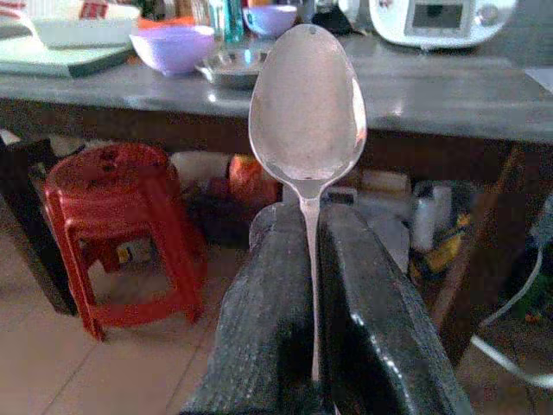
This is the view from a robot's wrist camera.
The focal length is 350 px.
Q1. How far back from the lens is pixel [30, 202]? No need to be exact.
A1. About 0.86 m

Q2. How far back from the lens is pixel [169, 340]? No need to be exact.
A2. About 0.99 m

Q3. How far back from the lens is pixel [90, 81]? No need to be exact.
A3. About 0.58 m

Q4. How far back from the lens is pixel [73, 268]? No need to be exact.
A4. About 0.85 m

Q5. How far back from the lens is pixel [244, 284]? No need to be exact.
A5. About 0.07 m

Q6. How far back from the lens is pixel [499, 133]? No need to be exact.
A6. About 0.40 m

